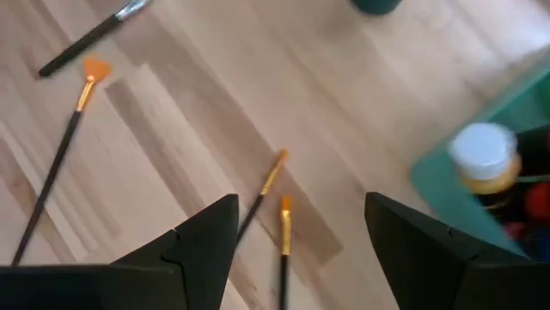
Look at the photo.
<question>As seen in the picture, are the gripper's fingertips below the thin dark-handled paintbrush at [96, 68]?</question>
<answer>yes</answer>
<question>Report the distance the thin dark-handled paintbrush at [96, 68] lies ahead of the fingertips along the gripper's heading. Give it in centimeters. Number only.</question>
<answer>15.7</answer>
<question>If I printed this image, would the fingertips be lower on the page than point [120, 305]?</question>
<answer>no</answer>
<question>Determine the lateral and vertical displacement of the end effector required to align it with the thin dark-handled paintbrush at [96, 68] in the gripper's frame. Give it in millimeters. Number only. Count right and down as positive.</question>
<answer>(-172, -41)</answer>
